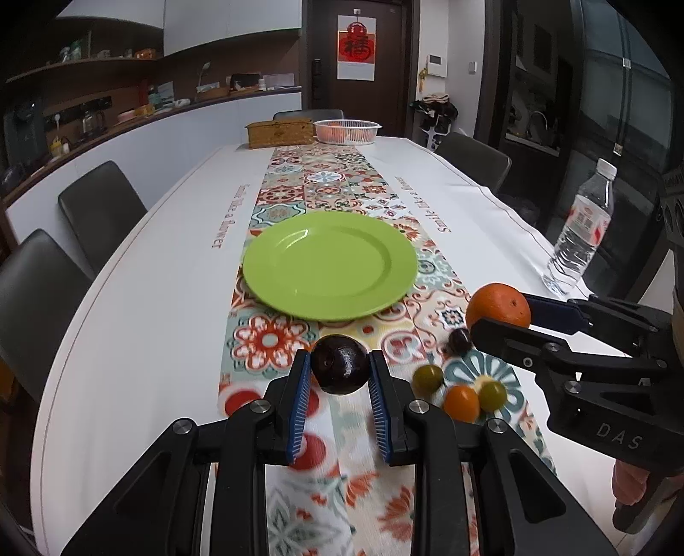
Suppose the dark purple plum gets towed away from the orange near x=498, y=305. Which side of the dark purple plum is at the front, right or left?
Left.
Was the camera aimed too far left to have the orange near x=498, y=305 centred?
Yes.
